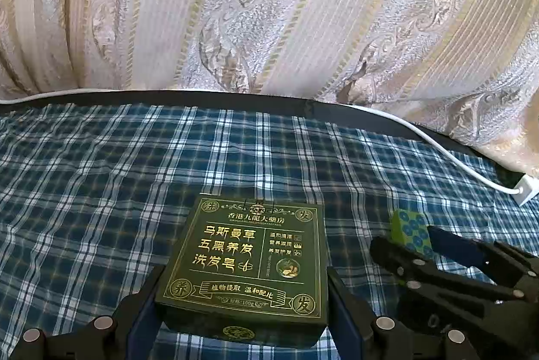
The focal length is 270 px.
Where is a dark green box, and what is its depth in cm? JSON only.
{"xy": [246, 272], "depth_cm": 10.1}
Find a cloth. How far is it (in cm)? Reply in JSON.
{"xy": [35, 217], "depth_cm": 15.9}
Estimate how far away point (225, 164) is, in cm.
21.4
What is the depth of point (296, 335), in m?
0.090
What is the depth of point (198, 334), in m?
0.100
